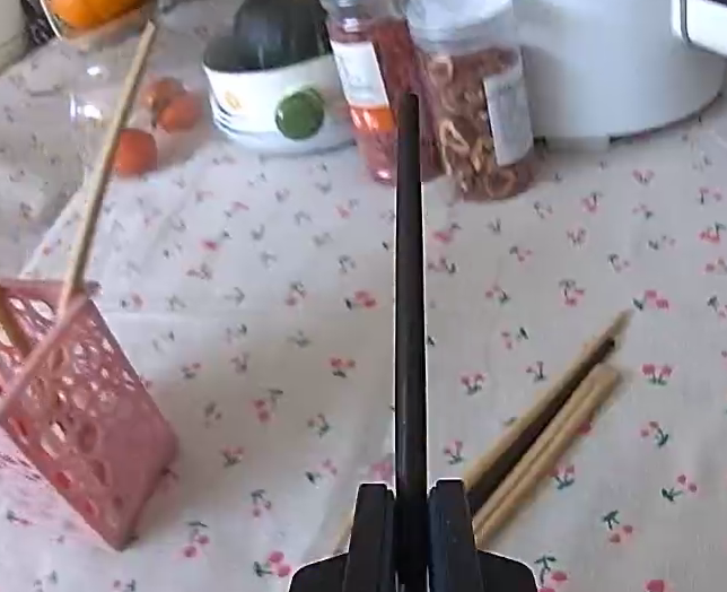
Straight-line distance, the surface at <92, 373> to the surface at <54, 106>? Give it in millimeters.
497 mm

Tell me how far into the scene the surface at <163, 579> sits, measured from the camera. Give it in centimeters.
27.1 cm

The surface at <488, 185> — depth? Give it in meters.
0.405 m

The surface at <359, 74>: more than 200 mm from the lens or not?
yes

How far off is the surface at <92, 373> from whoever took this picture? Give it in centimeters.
27.3 cm

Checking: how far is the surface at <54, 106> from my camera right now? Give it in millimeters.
660 mm

